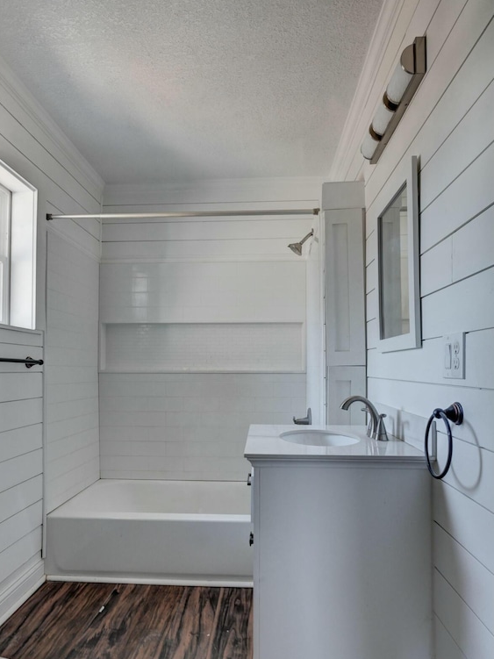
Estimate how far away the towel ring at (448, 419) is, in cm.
128.5
